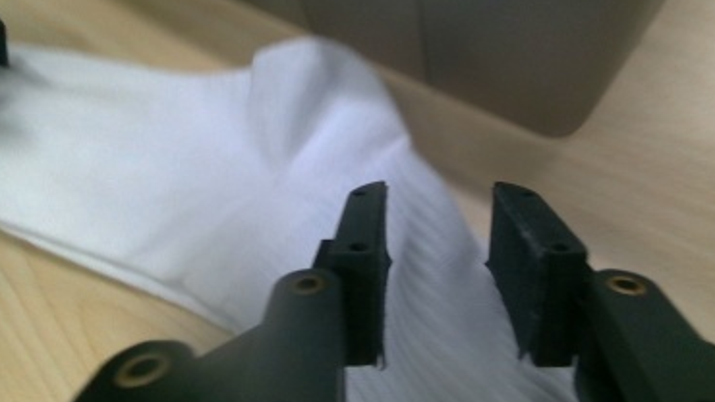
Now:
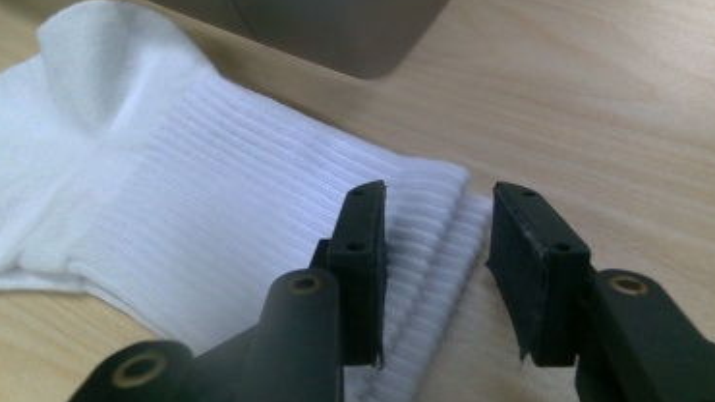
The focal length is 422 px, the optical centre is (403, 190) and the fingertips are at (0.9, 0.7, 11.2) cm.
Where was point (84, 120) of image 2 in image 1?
[269, 150]
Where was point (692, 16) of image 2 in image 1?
out of view
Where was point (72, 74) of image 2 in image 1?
[273, 103]
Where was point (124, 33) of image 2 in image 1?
[326, 77]
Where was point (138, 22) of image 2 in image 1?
[342, 70]
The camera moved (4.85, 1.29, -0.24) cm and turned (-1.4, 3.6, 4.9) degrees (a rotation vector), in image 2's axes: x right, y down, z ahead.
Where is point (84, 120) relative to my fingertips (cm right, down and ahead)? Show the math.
Match in image 1: (269, 150)
Lens distortion: small
Corrected for the turn = (269, 150) rotated by (1.4, -3.6, -4.9) degrees = (235, 152)
Shift in x = 235 - 84 = 151 px
Pixels from centre = 235 - 403 = -168 px
Depth = (focal length * move right - pixels from centre * move ahead) / shift = (422 * 4.85 - (-168) * (-0.24)) / 151 = (2046.7 - 40.32) / 151 = 2006.38 / 151 = 13.3 cm
Right of the camera = (x - centre x) * depth / focal length = (84 - 403) * 13.3 / 422 = -10.1 cm
Down from the camera = (y - centre y) * depth / focal length = (120 - 190) * 13.3 / 422 = -2.2 cm
Offset = (right, down, depth) - fingertips = (-10.1, -2.2, 13.3) - (0.9, 0.7, 11.2) = (-11.0, -2.9, 2.1) cm
Between the fingers? no
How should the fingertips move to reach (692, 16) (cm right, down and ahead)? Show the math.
Match in image 1: out of view, so can't triangulate
Depth ≈ 15.2 cm
Right of the camera ≈ 10.6 cm
Down from the camera ≈ -6.4 cm
Offset = (right, down, depth) - fingertips = (10.6, -6.4, 15.2) - (0.9, 0.7, 11.2) = (9.7, -7.1, 4.0) cm
Between the fingers? no
